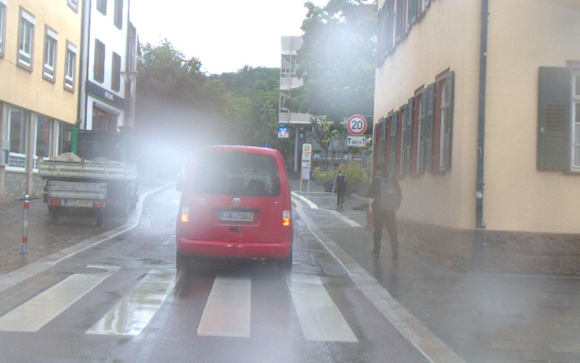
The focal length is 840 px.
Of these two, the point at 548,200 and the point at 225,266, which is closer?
the point at 225,266

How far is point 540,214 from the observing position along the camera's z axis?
42.8 feet

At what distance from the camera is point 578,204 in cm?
1310

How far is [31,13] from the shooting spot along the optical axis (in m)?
29.3

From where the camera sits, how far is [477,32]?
13093 millimetres

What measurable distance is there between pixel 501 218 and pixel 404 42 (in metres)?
7.44

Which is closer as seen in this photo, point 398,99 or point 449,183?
point 449,183

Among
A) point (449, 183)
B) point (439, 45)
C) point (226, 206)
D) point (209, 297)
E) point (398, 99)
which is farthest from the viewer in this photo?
point (398, 99)

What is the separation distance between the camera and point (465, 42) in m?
13.3

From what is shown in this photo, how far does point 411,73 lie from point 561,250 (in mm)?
6561

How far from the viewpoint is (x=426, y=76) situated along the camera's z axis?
16.5 meters

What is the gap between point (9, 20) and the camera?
88.8 feet

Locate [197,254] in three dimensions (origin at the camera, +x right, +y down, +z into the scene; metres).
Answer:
(-1.28, 0.95, 11.56)

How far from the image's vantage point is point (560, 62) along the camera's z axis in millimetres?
13141

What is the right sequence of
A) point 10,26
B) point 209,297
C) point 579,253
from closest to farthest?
point 209,297
point 579,253
point 10,26

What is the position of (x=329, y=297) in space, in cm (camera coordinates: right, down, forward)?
(48, 134, 1021)

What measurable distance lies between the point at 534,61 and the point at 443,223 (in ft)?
9.85

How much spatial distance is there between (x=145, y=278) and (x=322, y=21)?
68.0 ft

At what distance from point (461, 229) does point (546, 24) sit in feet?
11.0

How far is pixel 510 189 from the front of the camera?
13.0m

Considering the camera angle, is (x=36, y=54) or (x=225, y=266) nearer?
(x=225, y=266)

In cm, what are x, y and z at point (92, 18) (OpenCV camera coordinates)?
(-895, -701, 3769)

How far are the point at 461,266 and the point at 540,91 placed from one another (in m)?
2.88
